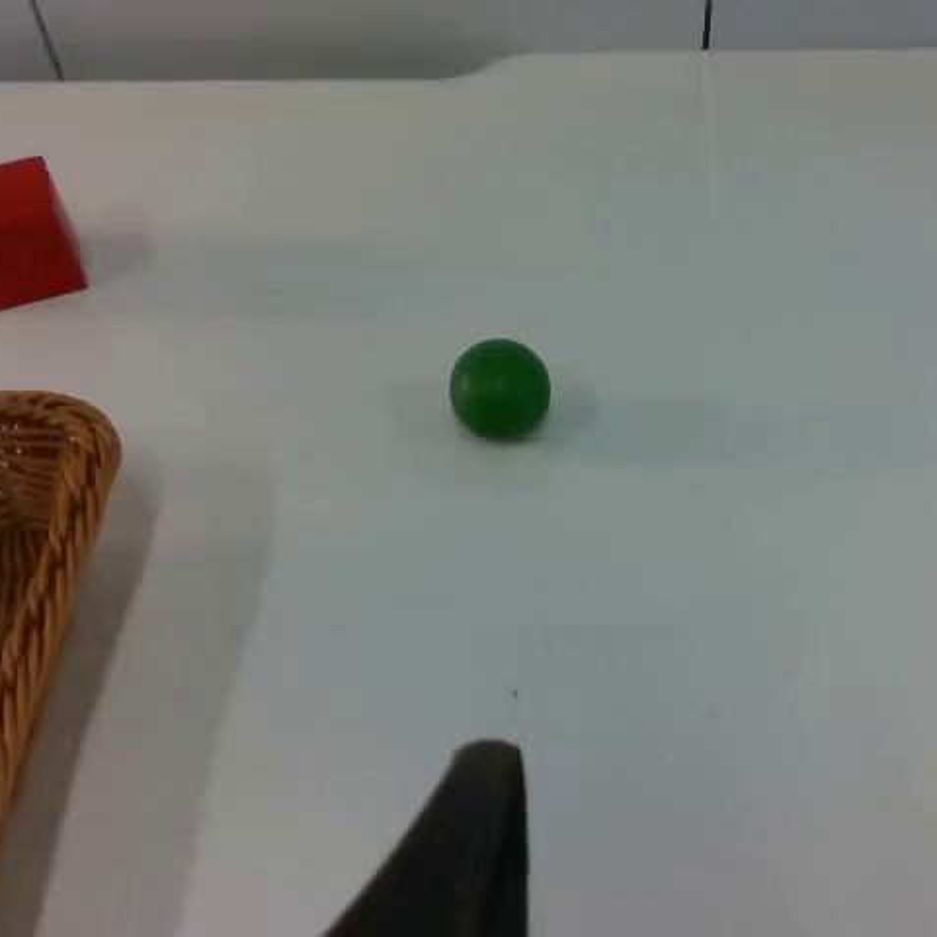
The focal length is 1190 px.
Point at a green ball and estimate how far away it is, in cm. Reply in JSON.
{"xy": [500, 387], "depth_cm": 50.1}
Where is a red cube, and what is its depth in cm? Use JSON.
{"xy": [14, 233], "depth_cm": 55.8}
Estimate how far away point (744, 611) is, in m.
0.467
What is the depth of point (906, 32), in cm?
75.1
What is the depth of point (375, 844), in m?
0.406
